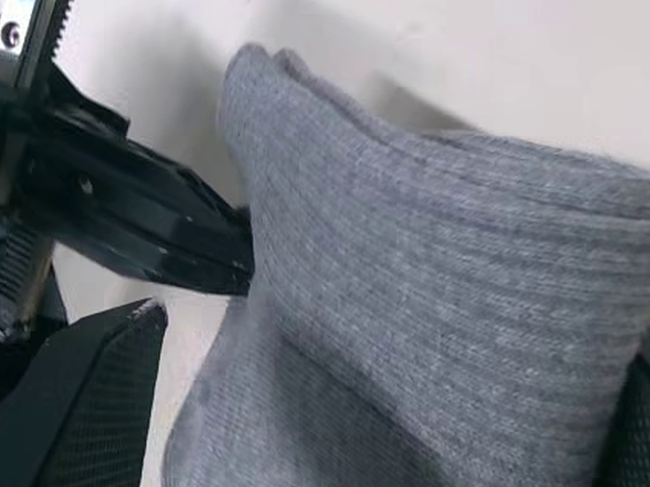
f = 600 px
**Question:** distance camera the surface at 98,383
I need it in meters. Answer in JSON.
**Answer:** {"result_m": 0.072}

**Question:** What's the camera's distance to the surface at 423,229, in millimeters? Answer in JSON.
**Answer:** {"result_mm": 78}

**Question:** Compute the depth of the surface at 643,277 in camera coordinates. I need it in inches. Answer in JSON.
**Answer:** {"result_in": 2.7}

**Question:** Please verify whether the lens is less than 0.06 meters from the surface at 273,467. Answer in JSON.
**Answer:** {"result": false}

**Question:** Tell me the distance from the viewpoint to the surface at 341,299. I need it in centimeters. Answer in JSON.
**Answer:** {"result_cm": 9.6}

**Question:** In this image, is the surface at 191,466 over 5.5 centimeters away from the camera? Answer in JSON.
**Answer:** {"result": true}

